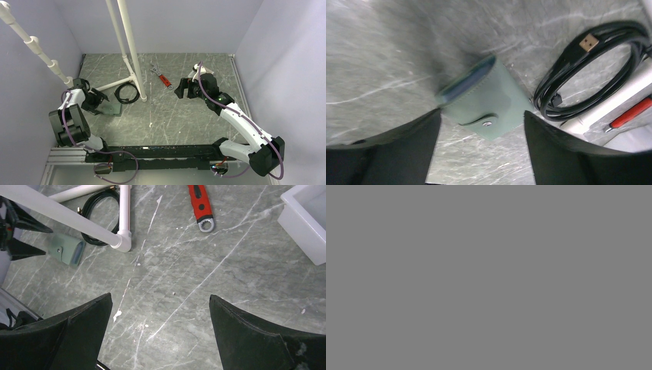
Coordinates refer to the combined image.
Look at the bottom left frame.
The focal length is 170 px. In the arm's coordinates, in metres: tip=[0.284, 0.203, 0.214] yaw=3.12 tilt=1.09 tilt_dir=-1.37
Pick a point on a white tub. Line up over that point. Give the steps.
White tub: pixel (307, 223)
Going straight down, the gripper lands at: (202, 302)
Error right in the picture ~ 0.158 m
Error up in the picture ~ 0.101 m
Picture right, in the arm's axes = (cos(yaw), sin(yaw)) = (cos(3.12), sin(3.12)) = (-1.000, 0.022)
Picture up, in the arm's axes = (-sin(yaw), cos(yaw)) = (-0.022, -1.000)
Move = error right * picture right + error up * picture up = 0.158 * (-1.000, 0.022) + 0.101 * (-0.022, -1.000) = (-0.160, -0.098) m
Goal = tip + move = (0.284, 0.203) + (-0.160, -0.098) = (0.124, 0.105) m
Length of the move = sqrt((-0.160)**2 + (-0.098)**2) = 0.188 m
Lined up before the move (within 0.02 m)? 0.188 >= 0.02, so no
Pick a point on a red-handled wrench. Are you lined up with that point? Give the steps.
Red-handled wrench: pixel (201, 204)
Going straight down, the gripper lands at: (202, 302)
Error right in the picture ~ 0.009 m
Error up in the picture ~ 0.201 m
Picture right, in the arm's axes = (cos(yaw), sin(yaw)) = (cos(3.12), sin(3.12)) = (-1.000, 0.022)
Picture up, in the arm's axes = (-sin(yaw), cos(yaw)) = (-0.022, -1.000)
Move = error right * picture right + error up * picture up = 0.009 * (-1.000, 0.022) + 0.201 * (-0.022, -1.000) = (-0.013, -0.201) m
Goal = tip + move = (0.284, 0.203) + (-0.013, -0.201) = (0.271, 0.002) m
Length of the move = sqrt((-0.013)**2 + (-0.201)**2) = 0.201 m
Lined up (within 0.02 m)? 0.201 >= 0.02, so no
